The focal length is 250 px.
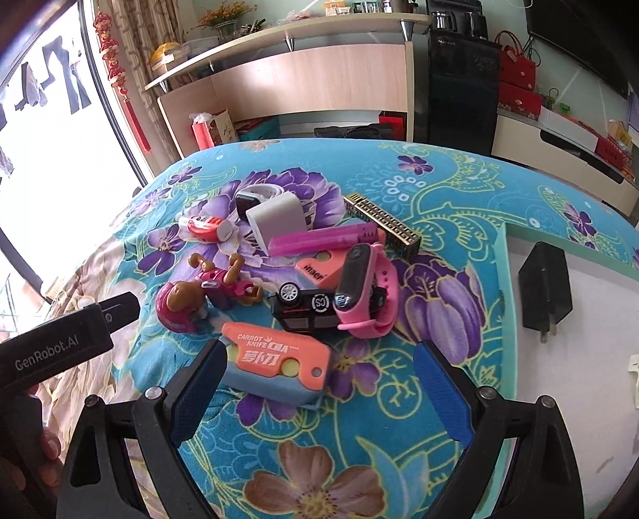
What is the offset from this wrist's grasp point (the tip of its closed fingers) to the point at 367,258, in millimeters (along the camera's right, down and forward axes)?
(26, -46, 4)

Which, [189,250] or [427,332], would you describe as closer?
[427,332]

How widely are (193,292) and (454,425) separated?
0.548ft

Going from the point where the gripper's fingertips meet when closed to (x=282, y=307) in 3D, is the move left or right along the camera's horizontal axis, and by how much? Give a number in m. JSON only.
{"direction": "left", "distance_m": 0.022}

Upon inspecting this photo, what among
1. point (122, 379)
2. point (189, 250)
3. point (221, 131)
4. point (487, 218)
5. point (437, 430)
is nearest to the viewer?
point (437, 430)

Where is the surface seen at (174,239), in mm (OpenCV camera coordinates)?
(-166, -40, 245)

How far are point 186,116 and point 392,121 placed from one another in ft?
3.867

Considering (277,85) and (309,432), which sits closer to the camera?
(309,432)

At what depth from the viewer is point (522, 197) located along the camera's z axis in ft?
0.671

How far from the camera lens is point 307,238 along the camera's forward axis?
0.175 meters

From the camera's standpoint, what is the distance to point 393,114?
44.05 inches

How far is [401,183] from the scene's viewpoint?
24.0 centimetres

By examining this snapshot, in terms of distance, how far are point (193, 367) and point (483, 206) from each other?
27.5 centimetres

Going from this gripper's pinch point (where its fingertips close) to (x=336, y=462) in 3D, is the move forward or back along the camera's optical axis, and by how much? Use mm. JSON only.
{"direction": "back", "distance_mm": 25}

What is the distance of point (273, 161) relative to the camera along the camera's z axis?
321 mm

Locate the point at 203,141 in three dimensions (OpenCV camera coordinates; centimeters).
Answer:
(-64.3, -74.1, 110.9)

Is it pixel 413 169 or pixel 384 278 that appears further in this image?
pixel 413 169

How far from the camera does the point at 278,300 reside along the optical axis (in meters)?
0.141

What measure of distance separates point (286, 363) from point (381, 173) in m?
0.227

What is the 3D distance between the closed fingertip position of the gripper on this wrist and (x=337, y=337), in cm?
2.7

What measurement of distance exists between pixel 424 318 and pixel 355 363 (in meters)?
0.057

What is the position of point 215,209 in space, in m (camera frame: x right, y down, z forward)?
(-0.122, -0.077, 0.265)

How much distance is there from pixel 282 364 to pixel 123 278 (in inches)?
9.06

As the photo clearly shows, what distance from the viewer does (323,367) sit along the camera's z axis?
12.2cm

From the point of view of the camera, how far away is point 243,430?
0.389 ft

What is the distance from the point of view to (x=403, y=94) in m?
0.963

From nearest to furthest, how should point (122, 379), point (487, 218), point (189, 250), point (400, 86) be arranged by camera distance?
point (122, 379)
point (487, 218)
point (189, 250)
point (400, 86)
